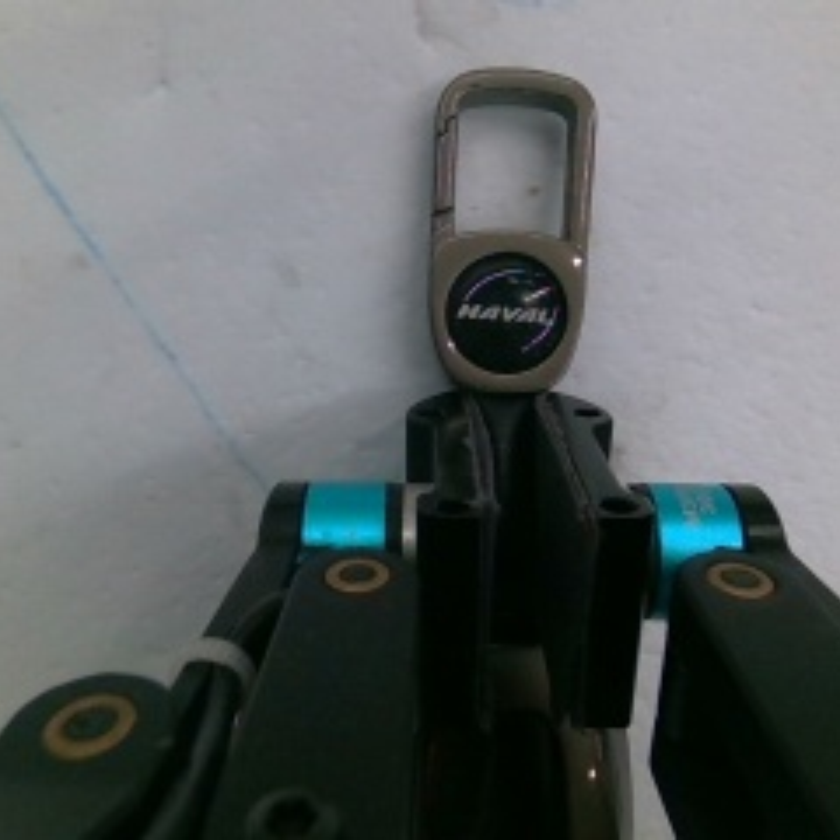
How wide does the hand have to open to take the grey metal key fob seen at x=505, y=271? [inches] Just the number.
0.9

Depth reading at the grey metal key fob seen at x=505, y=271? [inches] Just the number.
3.2

